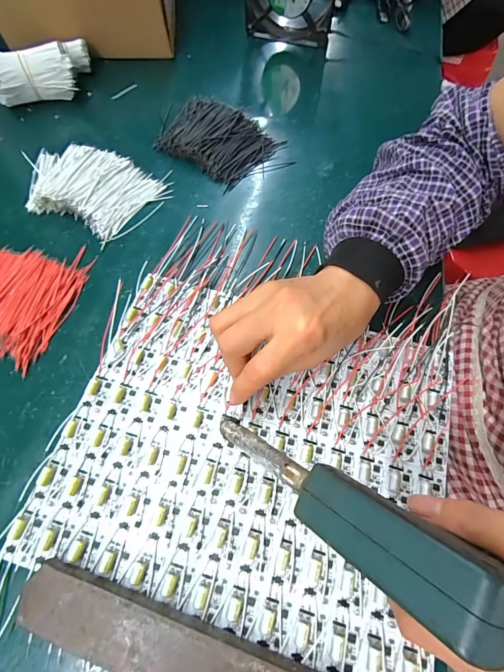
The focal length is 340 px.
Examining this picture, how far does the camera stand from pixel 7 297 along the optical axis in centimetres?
30.5

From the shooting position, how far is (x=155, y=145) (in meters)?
0.41

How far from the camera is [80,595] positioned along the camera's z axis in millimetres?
212

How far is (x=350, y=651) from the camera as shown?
0.21 metres

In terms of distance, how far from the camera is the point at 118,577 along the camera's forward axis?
228 millimetres

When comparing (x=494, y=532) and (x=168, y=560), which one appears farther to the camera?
(x=168, y=560)

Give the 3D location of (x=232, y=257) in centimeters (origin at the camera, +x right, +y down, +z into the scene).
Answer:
(-1.9, -7.9, 33.6)

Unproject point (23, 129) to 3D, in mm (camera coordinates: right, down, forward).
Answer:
(-283, -256, 423)

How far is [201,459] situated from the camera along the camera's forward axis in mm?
259

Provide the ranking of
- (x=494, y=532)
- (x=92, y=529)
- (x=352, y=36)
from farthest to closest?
1. (x=352, y=36)
2. (x=92, y=529)
3. (x=494, y=532)

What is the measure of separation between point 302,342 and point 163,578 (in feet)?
0.60

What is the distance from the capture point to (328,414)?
273 millimetres

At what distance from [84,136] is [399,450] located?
0.49 m

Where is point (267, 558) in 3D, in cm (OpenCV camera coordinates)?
(1.1, 15.2, 23.2)

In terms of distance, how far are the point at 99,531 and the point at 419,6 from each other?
0.80m

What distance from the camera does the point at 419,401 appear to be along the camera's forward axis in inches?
10.78

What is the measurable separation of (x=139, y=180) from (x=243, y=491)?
13.26 inches

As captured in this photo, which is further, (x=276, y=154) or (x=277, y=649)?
(x=276, y=154)

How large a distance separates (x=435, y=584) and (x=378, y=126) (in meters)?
0.48

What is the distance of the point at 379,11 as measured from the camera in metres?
0.51

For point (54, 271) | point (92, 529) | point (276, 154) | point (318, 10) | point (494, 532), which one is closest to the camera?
point (494, 532)

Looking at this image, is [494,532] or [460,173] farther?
[460,173]

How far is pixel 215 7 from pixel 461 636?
2.488ft
